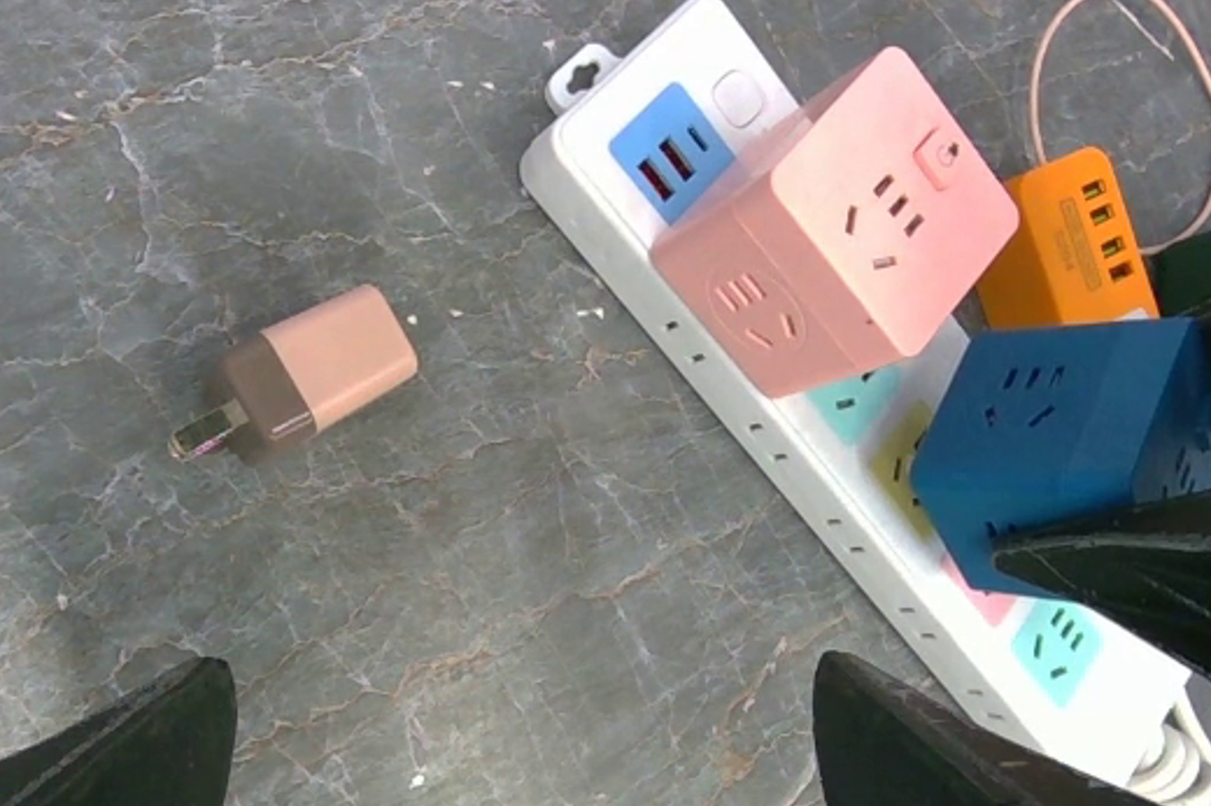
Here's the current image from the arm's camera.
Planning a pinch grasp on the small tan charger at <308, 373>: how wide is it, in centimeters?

Roughly 2.6 cm.

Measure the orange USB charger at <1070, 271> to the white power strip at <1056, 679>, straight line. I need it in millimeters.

Roughly 143 mm.

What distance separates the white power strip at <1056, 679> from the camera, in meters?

Roughly 0.345 m.

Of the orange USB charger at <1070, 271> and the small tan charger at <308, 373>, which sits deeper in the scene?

The orange USB charger.

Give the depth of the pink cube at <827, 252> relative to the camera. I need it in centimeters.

Roughly 23.9 cm.

